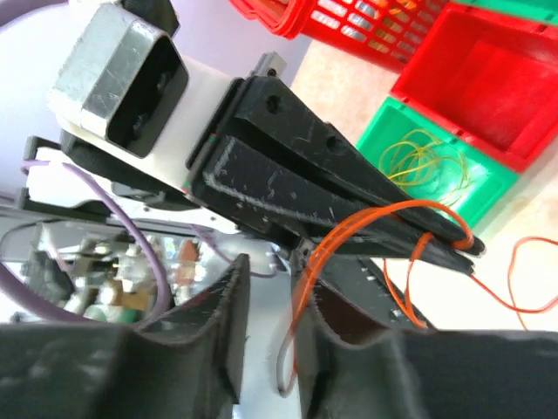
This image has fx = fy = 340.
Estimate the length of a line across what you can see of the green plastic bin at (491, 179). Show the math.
Physical size ~ 18.0 cm
Edge pixels: (369, 126), (494, 203)
Size in the image = sqrt((494 - 369)**2 + (203 - 126)**2) = 147 px
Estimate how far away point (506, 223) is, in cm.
38.4
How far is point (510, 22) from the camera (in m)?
0.338
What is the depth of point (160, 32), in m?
0.111
